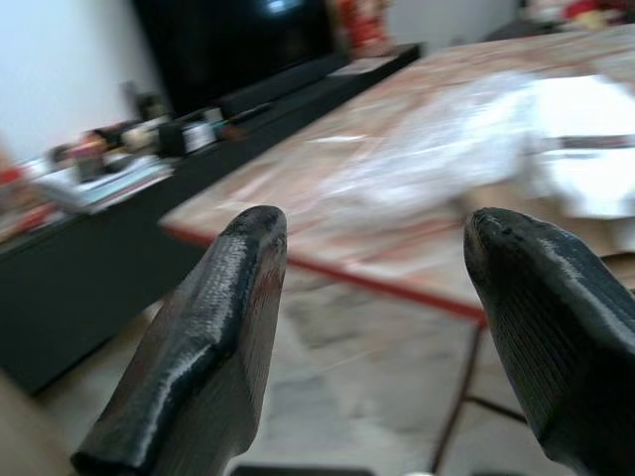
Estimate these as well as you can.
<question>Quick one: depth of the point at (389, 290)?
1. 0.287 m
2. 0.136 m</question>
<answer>1</answer>
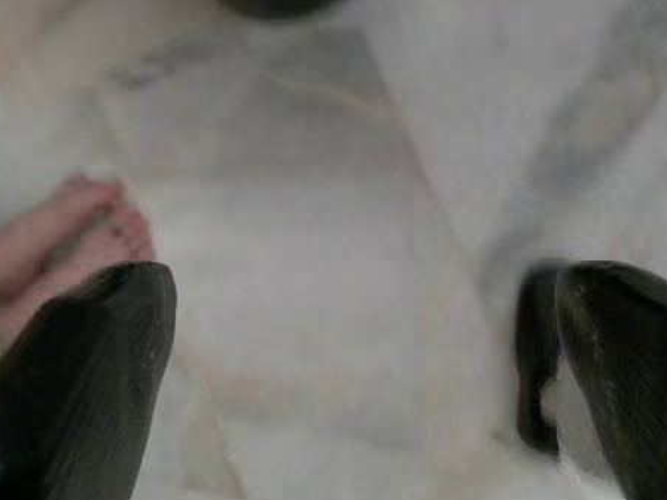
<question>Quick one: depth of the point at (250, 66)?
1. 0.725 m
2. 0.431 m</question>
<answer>1</answer>
